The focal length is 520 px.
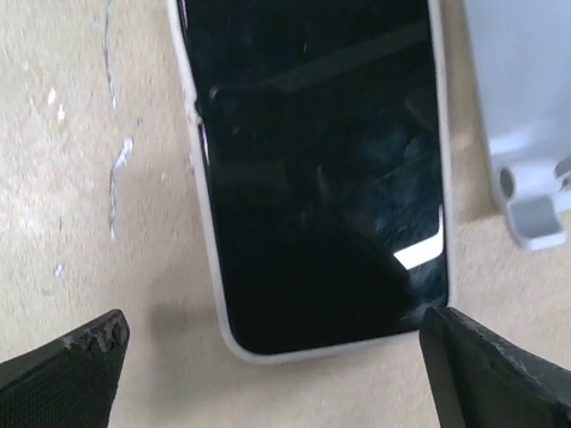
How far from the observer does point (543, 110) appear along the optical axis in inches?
6.55

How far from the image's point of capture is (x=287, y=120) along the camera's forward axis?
5.99 inches

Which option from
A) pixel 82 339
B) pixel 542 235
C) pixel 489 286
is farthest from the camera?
pixel 489 286

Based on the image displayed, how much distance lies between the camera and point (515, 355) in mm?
103

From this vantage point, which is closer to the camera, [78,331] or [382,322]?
[78,331]

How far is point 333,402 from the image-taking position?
6.94 inches

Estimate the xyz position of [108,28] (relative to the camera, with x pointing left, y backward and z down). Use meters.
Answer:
(0.050, -0.150, -0.052)

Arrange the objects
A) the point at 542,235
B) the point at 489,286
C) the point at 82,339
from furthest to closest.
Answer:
the point at 489,286 > the point at 542,235 > the point at 82,339

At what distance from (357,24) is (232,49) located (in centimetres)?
3.6

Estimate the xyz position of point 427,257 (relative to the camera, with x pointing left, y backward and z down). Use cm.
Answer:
(-4.6, -16.4, 1.4)

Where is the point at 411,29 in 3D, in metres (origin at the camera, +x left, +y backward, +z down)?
(-0.037, -0.150, -0.054)

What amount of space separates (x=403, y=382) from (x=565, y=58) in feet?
0.40

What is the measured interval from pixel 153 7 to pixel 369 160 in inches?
3.00

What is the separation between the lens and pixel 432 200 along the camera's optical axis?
161 millimetres

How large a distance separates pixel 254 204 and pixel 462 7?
0.289 ft

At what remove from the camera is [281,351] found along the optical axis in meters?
0.17

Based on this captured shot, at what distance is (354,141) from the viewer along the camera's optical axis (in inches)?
6.11

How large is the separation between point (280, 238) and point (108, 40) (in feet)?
0.25

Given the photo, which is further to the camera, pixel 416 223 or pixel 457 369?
pixel 416 223

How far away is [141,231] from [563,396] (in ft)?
0.40

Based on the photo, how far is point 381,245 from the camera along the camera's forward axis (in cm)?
16.2

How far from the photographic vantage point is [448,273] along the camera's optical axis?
6.61 inches

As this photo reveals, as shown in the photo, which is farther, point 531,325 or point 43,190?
point 531,325
